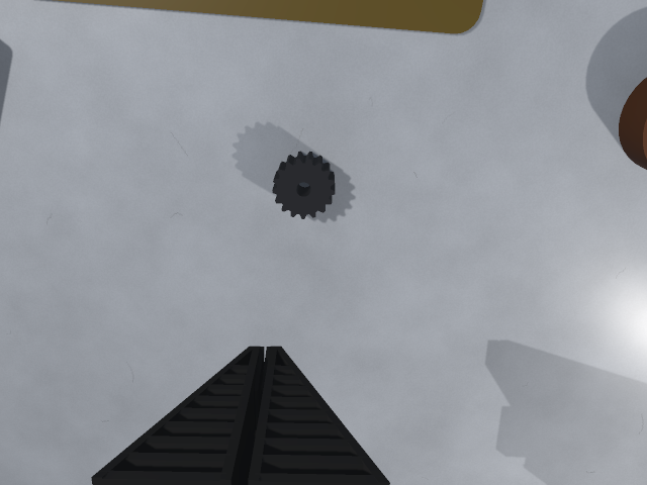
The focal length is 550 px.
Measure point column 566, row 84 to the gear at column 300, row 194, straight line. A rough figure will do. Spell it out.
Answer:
twelve centimetres
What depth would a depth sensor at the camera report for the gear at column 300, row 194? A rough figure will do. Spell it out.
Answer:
twenty-four centimetres
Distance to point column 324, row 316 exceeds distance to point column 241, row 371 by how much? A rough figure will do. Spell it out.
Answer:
sixteen centimetres
